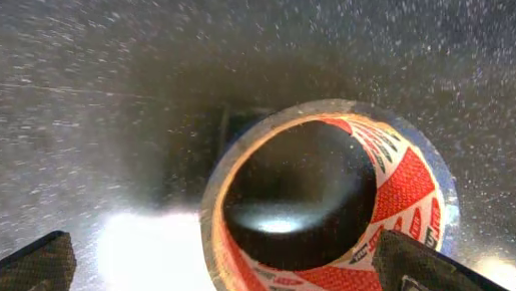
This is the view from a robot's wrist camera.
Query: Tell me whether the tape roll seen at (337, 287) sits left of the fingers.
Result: no
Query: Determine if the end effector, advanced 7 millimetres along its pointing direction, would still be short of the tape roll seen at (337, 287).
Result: yes
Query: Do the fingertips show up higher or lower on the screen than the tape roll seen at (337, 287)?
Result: higher
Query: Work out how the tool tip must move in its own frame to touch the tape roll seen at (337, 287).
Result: right by 46 millimetres, down by 46 millimetres, forward by 18 millimetres
